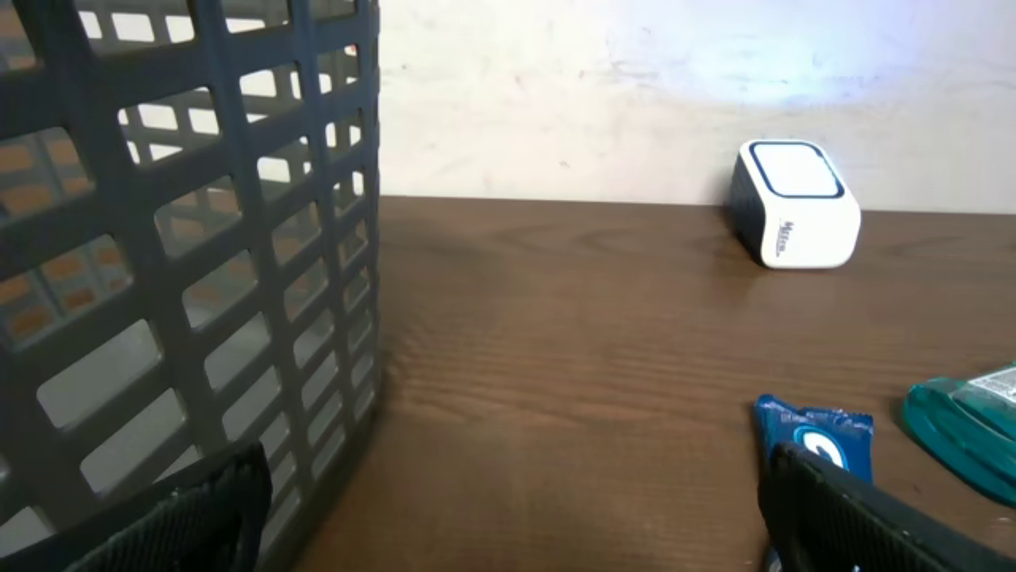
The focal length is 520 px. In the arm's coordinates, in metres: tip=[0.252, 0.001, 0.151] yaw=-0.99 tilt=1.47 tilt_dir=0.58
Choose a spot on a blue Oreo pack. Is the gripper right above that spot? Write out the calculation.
Blue Oreo pack: pixel (834, 431)
Spot straight below the gripper: below the picture
Error right in the picture ≈ 0.182 m
Error up in the picture ≈ 0.137 m
Picture right, in the arm's axes = (cos(yaw), sin(yaw)) = (cos(-0.99), sin(-0.99)) = (0.549, -0.836)
Picture up, in the arm's axes = (-sin(yaw), cos(yaw)) = (0.836, 0.549)
Move = error right * picture right + error up * picture up = 0.182 * (0.549, -0.836) + 0.137 * (0.836, 0.549) = (0.214, -0.077) m
New position = tip + move = (0.252, 0.001) + (0.214, -0.077) = (0.466, -0.076) m
Length of the move = sqrt(0.214^2 + (-0.077)^2) = 0.227 m
Lined up (within 0.02 m)? 0.227 >= 0.02, so no
